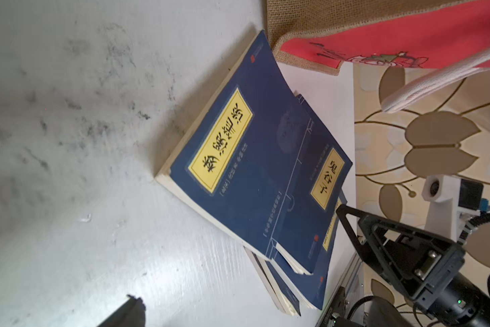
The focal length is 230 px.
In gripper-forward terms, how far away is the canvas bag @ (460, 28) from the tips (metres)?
0.184
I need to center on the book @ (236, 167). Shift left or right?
left
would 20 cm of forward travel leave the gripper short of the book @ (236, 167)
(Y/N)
N
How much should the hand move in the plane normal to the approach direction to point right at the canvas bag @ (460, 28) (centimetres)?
18.9 to the right; 11.3 up
